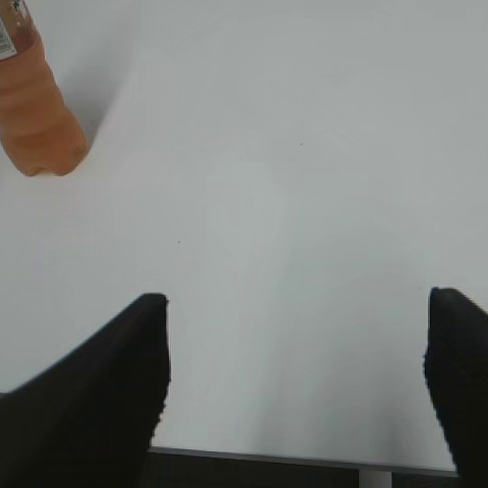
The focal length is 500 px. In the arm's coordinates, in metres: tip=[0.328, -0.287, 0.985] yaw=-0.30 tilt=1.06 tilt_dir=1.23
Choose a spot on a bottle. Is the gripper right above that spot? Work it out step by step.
Bottle: at (41, 134)
Spot straight below the gripper: (270, 485)
Error right in the picture ≈ -0.187 m
Error up in the picture ≈ 0.247 m
Picture right, in the arm's axes = (cos(yaw), sin(yaw)) = (cos(-0.30), sin(-0.30)) = (0.955, -0.296)
Picture up, in the arm's axes = (-sin(yaw), cos(yaw)) = (0.296, 0.955)
Move = error right × picture right + error up × picture up = -0.187 × (0.955, -0.296) + 0.247 × (0.296, 0.955) = (-0.105, 0.291) m
Goal = tip + move = (0.328, -0.287) + (-0.105, 0.291) = (0.223, 0.004) m
Distance to move = √((-0.105)² + 0.291²) = 0.309 m
Lined up (within 0.02 m)? 0.309 ≥ 0.02, so no
